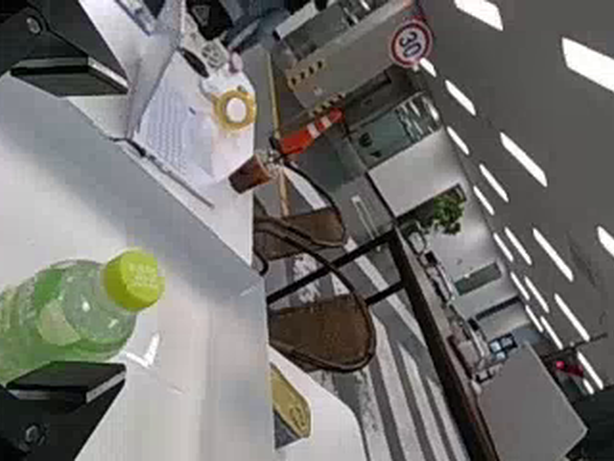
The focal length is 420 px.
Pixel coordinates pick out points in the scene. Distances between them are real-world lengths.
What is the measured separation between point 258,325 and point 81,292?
0.852ft

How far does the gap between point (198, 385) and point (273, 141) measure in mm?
4364

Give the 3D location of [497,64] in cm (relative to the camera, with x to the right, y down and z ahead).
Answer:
(223.9, -194.9, 476.4)

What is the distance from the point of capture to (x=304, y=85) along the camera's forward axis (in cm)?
758.8

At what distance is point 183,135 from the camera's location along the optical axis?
3.228ft

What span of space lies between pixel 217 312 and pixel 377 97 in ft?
32.892

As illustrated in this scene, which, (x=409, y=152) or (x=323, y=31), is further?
(x=409, y=152)

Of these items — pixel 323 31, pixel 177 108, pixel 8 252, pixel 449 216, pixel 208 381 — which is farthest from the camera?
pixel 449 216

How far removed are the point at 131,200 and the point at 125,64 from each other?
650 millimetres

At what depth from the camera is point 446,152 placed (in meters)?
9.482

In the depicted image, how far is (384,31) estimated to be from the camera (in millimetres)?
6989

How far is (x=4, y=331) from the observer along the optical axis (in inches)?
9.08

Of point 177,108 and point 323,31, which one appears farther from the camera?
point 323,31

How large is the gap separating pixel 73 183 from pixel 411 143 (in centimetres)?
978.9

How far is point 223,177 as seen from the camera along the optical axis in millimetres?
1073

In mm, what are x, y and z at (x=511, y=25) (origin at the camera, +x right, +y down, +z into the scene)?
(2019, -2022, 4001)

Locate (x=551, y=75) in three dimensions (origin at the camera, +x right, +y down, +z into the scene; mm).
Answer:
(2274, -1438, 3755)

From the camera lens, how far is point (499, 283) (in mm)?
9520

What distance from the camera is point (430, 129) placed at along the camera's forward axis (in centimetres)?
948.9

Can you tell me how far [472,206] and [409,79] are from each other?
3.316m

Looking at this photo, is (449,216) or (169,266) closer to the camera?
(169,266)

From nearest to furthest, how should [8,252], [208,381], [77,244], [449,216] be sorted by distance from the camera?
[8,252]
[77,244]
[208,381]
[449,216]

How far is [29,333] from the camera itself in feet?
0.729
